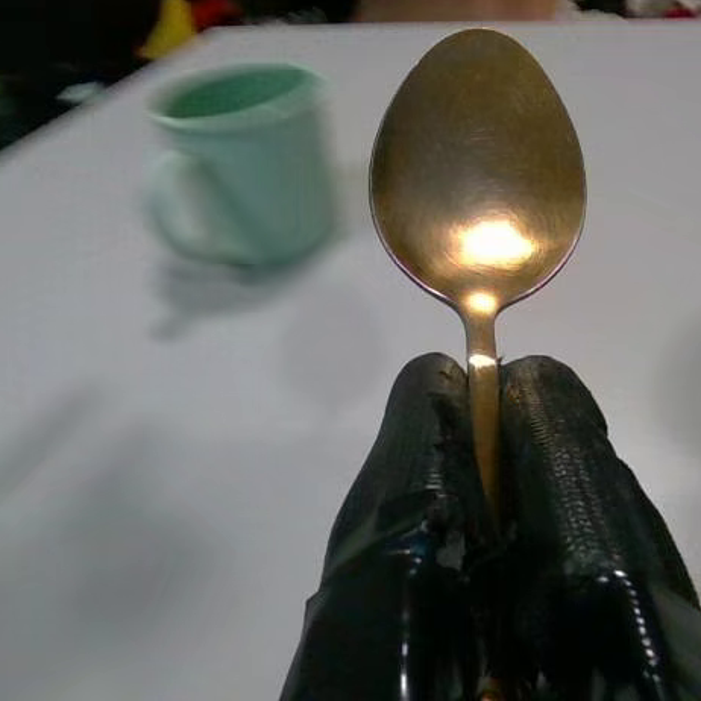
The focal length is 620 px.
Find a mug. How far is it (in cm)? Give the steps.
Pixel: (240, 188)
Edge pixels: (151, 176), (326, 158)
Span in pixels = sqrt((326 - 151)^2 + (176 - 158)^2) = 176 px
True span ≈ 8.5 cm
Distance from the camera = focal length * true span / span in pixels = 620 * 8.5 / 176 = 29.9 cm
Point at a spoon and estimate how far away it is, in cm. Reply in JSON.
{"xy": [475, 169], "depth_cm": 12.2}
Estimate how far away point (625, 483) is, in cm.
6.9
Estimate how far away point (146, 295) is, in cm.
30.9
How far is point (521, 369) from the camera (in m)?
0.102
